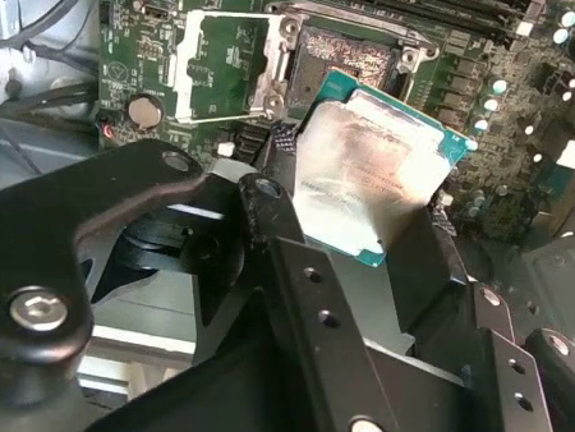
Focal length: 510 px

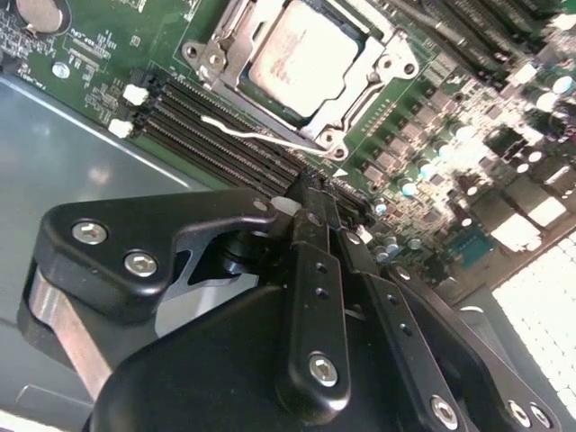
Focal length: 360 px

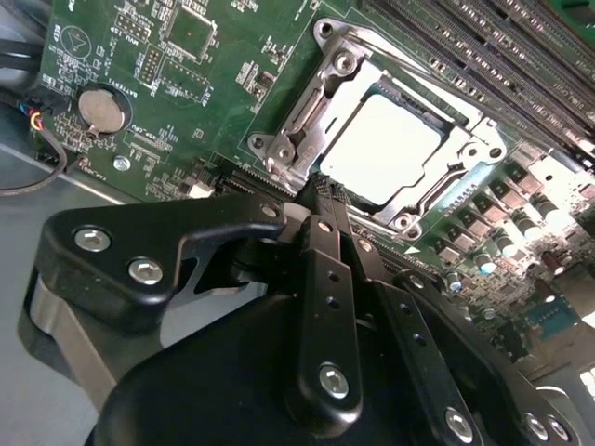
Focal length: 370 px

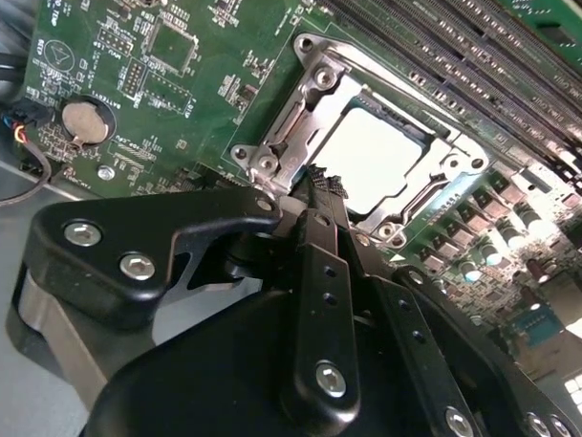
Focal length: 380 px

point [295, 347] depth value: 6.6 centimetres
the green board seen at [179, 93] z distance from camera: 16.3 centimetres
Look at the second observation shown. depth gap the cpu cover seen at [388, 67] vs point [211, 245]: 6.7 centimetres
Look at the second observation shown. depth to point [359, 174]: 21.1 centimetres
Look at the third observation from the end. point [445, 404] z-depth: 6.6 centimetres
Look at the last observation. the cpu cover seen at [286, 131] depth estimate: 16.3 centimetres
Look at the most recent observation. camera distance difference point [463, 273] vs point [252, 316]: 12.9 centimetres
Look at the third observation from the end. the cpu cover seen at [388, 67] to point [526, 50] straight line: 6.2 centimetres
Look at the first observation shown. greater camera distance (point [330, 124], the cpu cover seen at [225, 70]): the cpu cover seen at [225, 70]
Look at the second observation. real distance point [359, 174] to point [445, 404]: 15.8 centimetres
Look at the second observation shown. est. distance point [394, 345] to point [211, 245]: 5.8 centimetres
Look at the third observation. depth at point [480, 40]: 14.1 centimetres
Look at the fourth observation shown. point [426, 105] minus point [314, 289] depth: 7.5 centimetres
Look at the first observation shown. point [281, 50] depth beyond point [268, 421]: 22.5 centimetres
